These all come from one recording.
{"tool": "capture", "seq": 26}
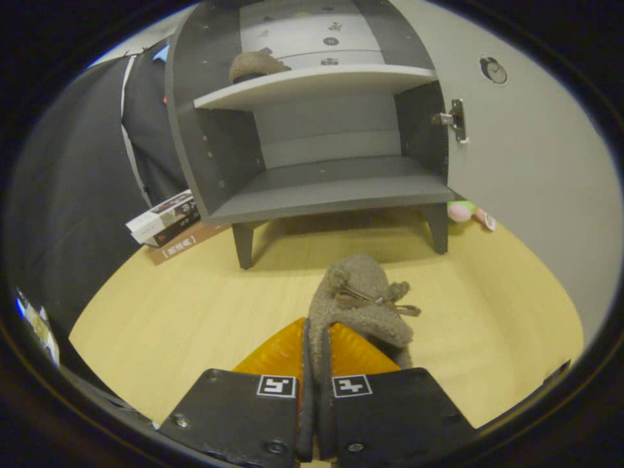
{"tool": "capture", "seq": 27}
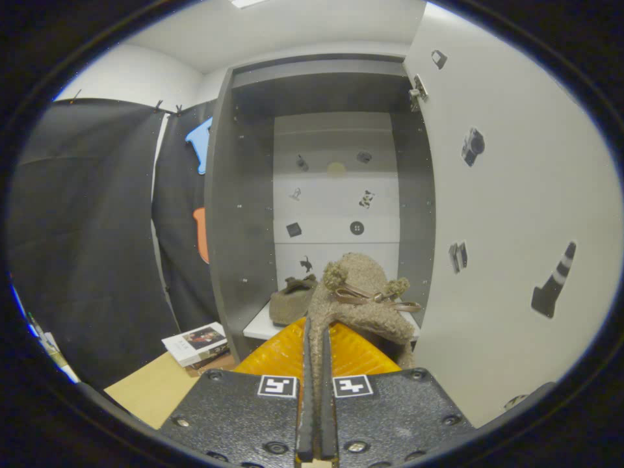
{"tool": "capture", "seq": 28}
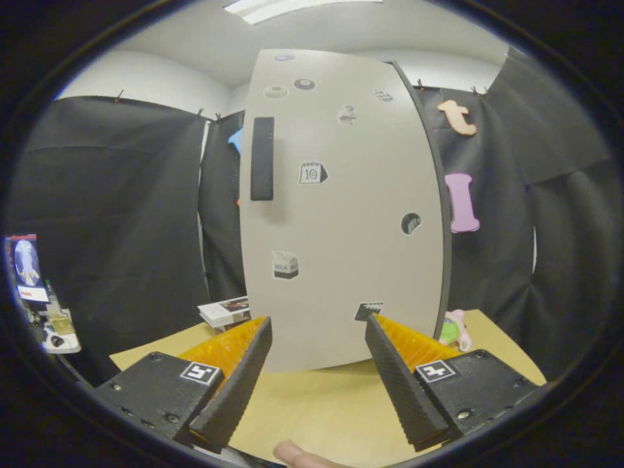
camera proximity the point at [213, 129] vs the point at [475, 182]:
The point at [475, 182].
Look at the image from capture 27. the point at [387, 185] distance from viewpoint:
20.8 inches.
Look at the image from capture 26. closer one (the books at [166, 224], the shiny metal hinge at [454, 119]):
The shiny metal hinge.
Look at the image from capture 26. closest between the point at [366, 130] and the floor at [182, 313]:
The floor at [182, 313].
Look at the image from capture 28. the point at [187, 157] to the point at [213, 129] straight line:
14.7 inches.
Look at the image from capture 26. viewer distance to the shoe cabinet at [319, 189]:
12.6 inches.
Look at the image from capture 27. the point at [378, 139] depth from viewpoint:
20.4 inches.
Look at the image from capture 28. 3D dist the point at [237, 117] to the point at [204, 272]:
47.1 inches.
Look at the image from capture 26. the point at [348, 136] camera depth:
18.0 inches.
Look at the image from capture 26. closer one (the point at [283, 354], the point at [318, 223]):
The point at [283, 354].
